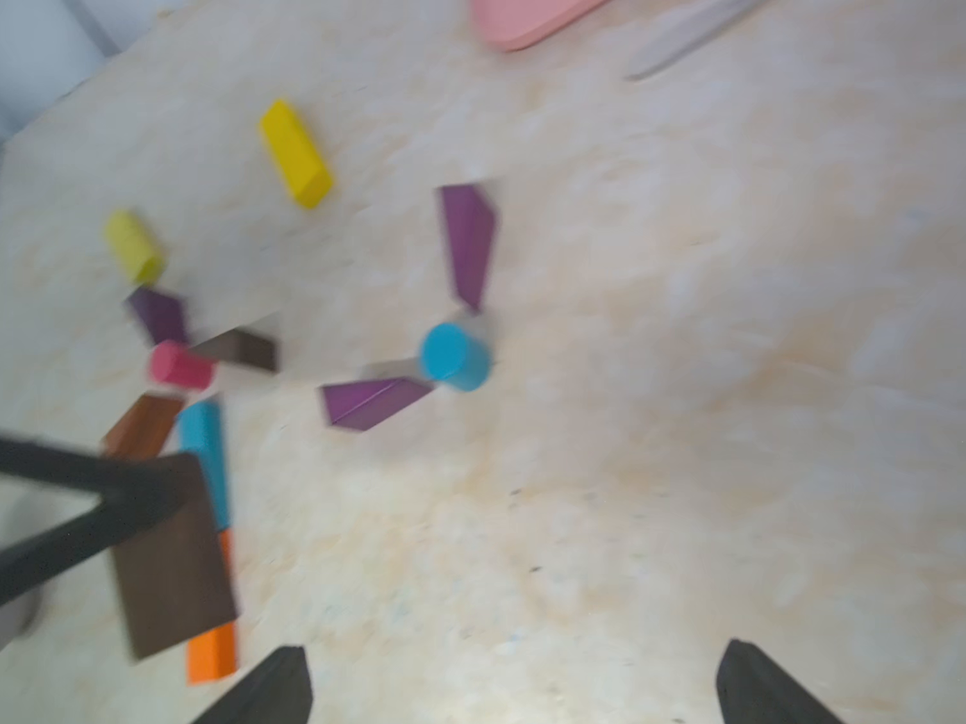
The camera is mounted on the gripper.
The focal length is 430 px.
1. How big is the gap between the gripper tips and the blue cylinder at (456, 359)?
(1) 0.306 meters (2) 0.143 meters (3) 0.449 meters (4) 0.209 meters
(2) 0.143 meters
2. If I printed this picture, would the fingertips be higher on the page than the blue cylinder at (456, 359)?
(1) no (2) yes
(1) no
